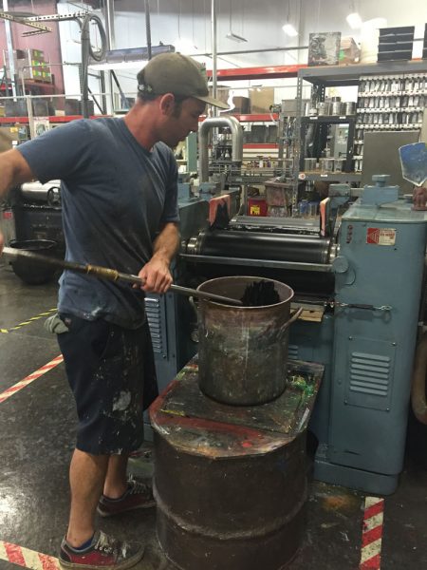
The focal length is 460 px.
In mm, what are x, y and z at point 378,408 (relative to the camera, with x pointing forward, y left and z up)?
(1634, -583, -438)

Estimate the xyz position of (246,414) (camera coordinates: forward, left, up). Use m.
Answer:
(1.33, -0.09, -0.37)

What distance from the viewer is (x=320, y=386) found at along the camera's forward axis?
1641 millimetres

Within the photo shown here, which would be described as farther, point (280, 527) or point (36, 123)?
point (36, 123)

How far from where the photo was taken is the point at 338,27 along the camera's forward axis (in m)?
8.97

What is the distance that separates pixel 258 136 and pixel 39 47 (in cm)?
568

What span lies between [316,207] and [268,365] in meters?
2.87

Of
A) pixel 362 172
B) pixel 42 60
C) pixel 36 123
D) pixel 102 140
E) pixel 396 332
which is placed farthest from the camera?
pixel 42 60

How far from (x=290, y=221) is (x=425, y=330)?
702 mm

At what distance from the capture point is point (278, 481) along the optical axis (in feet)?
4.17

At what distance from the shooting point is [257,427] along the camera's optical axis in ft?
4.19

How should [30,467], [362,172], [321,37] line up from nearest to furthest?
[30,467] → [362,172] → [321,37]

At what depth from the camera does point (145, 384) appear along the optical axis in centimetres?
157

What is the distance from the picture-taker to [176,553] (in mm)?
1373

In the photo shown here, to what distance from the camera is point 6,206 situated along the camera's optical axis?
4812 millimetres

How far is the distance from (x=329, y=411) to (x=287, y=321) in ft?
1.91

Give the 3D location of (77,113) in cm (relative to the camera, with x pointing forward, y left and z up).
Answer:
(691, 204, 256)

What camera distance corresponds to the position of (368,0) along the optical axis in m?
8.59

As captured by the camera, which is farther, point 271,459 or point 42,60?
point 42,60

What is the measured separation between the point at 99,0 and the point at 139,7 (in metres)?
0.83

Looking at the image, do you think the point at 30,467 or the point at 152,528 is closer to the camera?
the point at 152,528

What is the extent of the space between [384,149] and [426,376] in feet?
4.07

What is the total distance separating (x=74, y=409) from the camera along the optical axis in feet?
7.64
